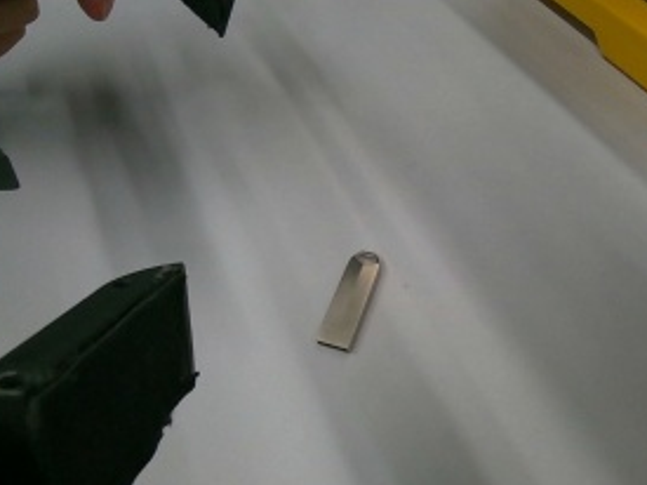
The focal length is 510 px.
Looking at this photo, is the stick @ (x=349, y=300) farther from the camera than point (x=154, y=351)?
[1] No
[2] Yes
2
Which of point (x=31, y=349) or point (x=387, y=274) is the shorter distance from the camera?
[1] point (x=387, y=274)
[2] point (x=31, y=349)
2
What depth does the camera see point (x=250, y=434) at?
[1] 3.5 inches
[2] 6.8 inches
2
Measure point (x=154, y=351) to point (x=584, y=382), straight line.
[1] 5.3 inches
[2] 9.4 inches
1
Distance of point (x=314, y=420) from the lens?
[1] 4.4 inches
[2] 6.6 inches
2
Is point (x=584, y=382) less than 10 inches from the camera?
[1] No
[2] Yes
2
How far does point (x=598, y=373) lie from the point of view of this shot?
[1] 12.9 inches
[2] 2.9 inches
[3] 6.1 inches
3
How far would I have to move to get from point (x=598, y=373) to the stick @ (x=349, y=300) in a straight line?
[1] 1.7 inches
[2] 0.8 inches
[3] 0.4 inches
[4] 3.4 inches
4
